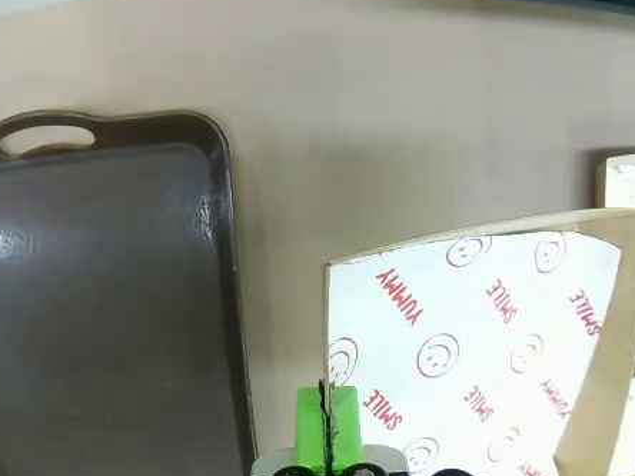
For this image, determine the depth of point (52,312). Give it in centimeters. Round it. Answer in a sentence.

The estimated depth of point (52,312) from the camera is 38 centimeters.

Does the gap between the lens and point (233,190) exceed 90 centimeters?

nope

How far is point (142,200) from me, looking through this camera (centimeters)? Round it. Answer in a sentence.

Relative to the camera, point (142,200) sits at a depth of 36 centimeters.

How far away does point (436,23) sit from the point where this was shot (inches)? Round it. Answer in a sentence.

Looking through the camera, point (436,23) is about 14 inches away.

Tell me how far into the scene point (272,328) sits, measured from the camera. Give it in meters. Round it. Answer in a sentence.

From the lens, point (272,328) is about 0.38 meters away.

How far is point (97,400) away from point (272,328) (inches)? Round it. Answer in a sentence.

The estimated distance from point (272,328) to point (97,400) is 6 inches.

